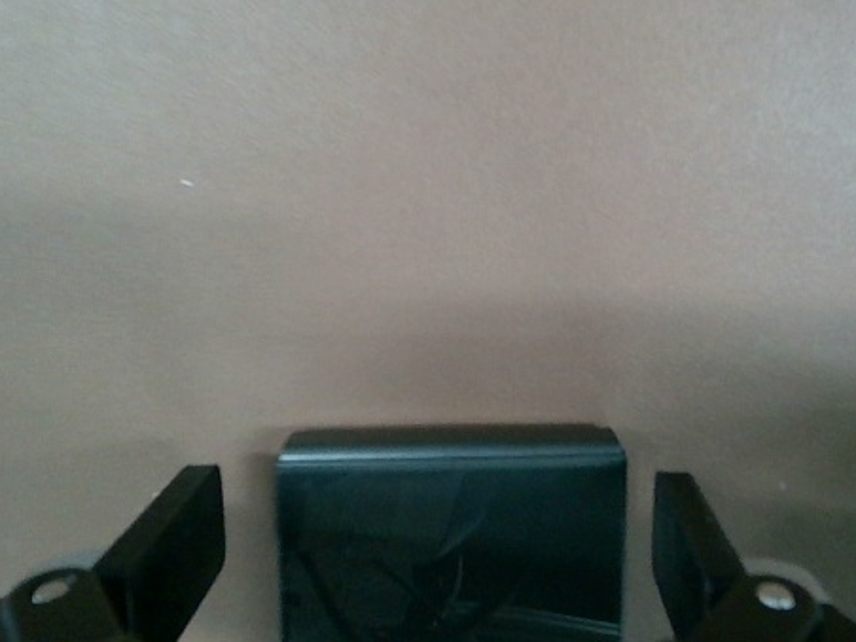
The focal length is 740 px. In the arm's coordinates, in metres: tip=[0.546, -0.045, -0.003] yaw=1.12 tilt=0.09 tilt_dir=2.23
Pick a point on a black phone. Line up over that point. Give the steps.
Black phone: pixel (449, 553)
Where the gripper would land: (445, 489)
Gap right in the picture ≈ 0.002 m
Gap up in the picture ≈ -0.010 m
Picture right, in the arm's axes = (cos(yaw), sin(yaw)) = (cos(1.12), sin(1.12)) = (0.436, 0.900)
Picture up, in the arm's axes = (-sin(yaw), cos(yaw)) = (-0.900, 0.436)
Move = gap right × picture right + gap up × picture up = 0.002 × (0.436, 0.900) + (-0.010) × (-0.900, 0.436) = (0.010, -0.003) m
New position = tip + move = (0.546, -0.045) + (0.010, -0.003) = (0.556, -0.048) m
Distance to move = √(0.010² + (-0.003)²) = 0.010 m
Lined up before the move (within 0.02 m)? 0.010 < 0.02, so yes
